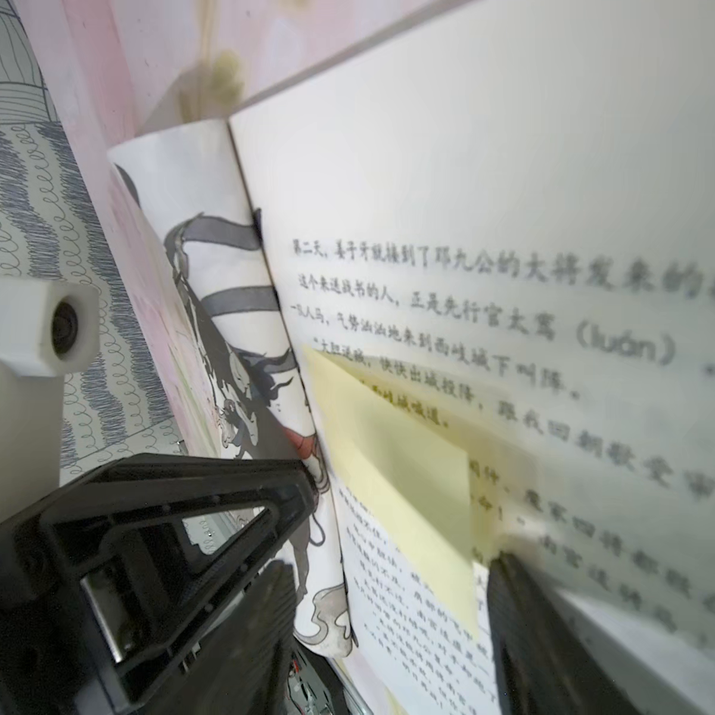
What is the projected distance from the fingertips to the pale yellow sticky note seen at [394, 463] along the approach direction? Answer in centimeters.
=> 2.8 centimeters
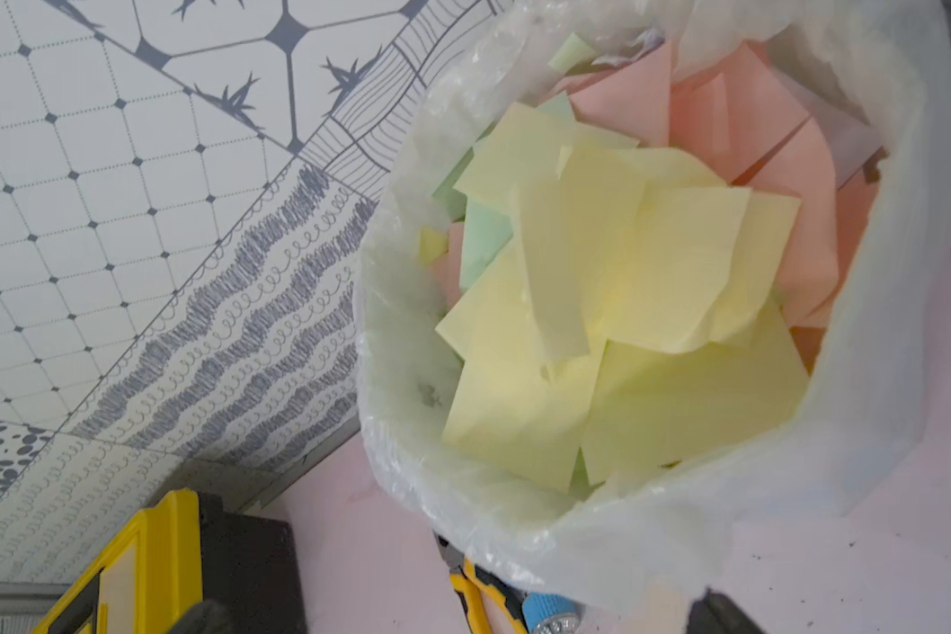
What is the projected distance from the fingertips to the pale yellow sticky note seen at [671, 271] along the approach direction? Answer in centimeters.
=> 11.1 centimeters
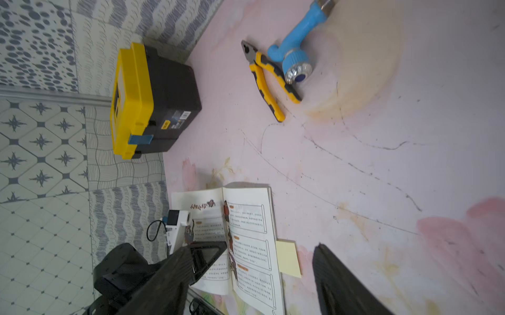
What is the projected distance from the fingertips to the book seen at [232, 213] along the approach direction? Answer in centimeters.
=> 25.6 centimeters
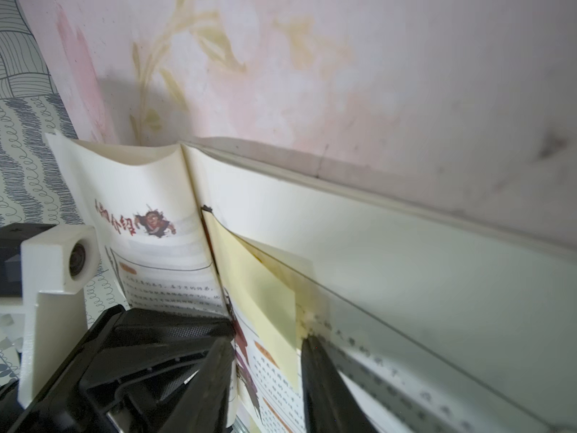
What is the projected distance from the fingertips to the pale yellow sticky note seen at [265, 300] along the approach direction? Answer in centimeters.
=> 2.4 centimeters
